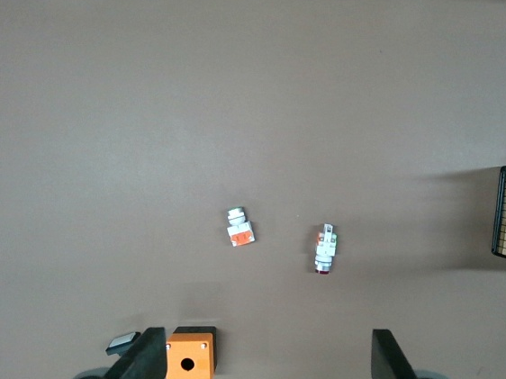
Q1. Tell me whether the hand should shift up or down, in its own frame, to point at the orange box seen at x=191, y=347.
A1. down

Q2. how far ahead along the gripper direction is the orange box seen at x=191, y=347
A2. about 38.1 centimetres

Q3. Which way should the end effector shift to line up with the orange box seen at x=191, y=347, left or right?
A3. left

